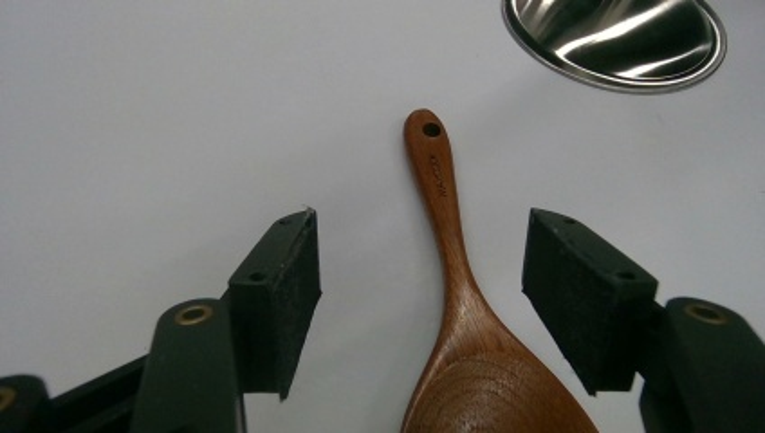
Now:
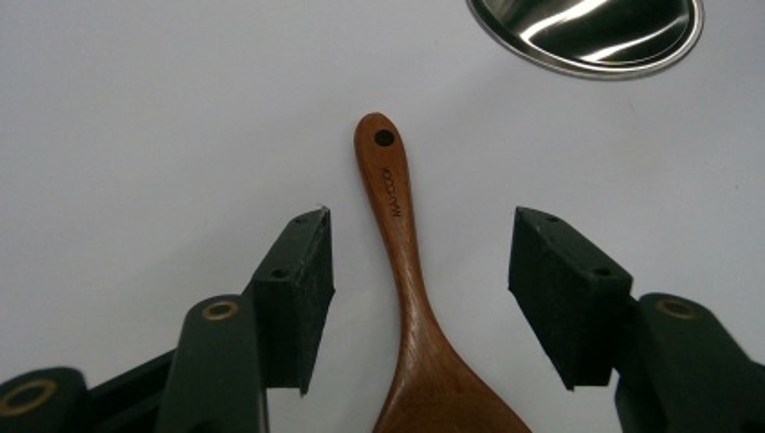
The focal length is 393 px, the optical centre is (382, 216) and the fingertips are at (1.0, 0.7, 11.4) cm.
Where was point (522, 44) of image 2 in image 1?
[557, 59]
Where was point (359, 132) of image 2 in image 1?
[409, 125]
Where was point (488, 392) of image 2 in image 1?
[527, 353]
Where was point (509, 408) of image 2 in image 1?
[547, 369]
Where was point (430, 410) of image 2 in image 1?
[472, 365]
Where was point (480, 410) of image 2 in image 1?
[519, 369]
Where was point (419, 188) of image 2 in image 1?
[461, 177]
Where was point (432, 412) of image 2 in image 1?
[474, 367]
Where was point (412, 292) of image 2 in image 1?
[457, 261]
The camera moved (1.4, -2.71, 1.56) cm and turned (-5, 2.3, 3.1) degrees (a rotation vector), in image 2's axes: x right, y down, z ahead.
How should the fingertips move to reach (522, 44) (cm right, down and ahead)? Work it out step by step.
Match in image 1: (557, 59)
Lens distortion: small
Without the rotation = (557, 59) rotated by (5, -2.3, -3.1) degrees = (535, 12)
Shift in y = 12 - 44 = -32 px
Pixels from centre = 12 - 216 = -204 px
Depth = (focal length * move down - pixels from centre * move ahead) / shift = (393 * (-2.71) - (-204) * 1.56) / (-32) = (-1065.03 - (-318.24)) / (-32) = -746.79 / (-32) = 23.3 cm
Right of the camera = (x - centre x) * depth / focal length = (522 - 382) * 23.3 / 393 = 8.3 cm
Down from the camera = (y - centre y) * depth / focal length = (44 - 216) * 23.3 / 393 = -10.2 cm
Offset = (right, down, depth) - fingertips = (8.3, -10.2, 23.3) - (1.0, 0.7, 11.4) = (7.3, -10.9, 11.9) cm
Would closing now pinch that exact spot? no
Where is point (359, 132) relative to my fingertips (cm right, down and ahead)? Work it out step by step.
Match in image 1: (409, 125)
Lens distortion: small
Without the rotation = (409, 125) rotated by (5, -2.3, -3.1) degrees = (388, 87)
Shift in y = 87 - 132 = -45 px
Pixels from centre = 87 - 216 = -129 px
Depth = (focal length * move down - pixels from centre * move ahead) / shift = (393 * (-2.71) - (-129) * 1.56) / (-45) = (-1065.03 - (-201.24)) / (-45) = -863.79 / (-45) = 19.2 cm
Right of the camera = (x - centre x) * depth / focal length = (359 - 382) * 19.2 / 393 = -1.1 cm
Down from the camera = (y - centre y) * depth / focal length = (132 - 216) * 19.2 / 393 = -4.1 cm
Offset = (right, down, depth) - fingertips = (-1.1, -4.1, 19.2) - (1.0, 0.7, 11.4) = (-2.1, -4.8, 7.8) cm
Would closing now pinch that exact spot? no
